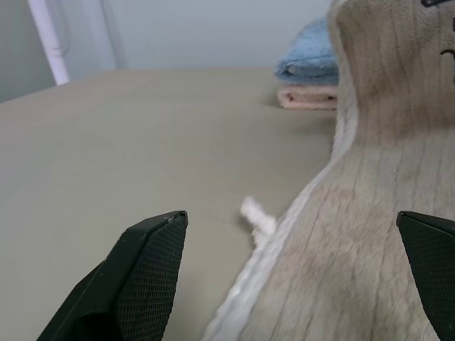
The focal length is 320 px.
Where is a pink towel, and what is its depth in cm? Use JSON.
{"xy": [294, 96], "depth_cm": 40.0}
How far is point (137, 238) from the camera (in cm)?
7.5
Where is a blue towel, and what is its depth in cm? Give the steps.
Location: (308, 64)
Endpoints: (306, 27), (306, 84)
Size in pixels = 84 - 27 = 57 px
Actual size ≈ 6.8 cm
Depth = focal length · actual size / size in pixels = 320 · 6.8 / 57 = 38.2 cm
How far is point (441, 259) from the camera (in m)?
0.080
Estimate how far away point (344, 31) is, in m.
0.244
